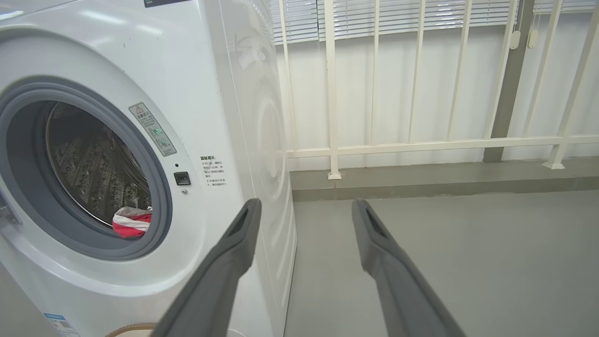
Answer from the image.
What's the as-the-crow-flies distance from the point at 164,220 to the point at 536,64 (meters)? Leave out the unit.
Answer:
1.531
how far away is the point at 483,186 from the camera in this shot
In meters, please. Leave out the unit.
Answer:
1.085
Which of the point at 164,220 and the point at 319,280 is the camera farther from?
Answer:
point at 319,280
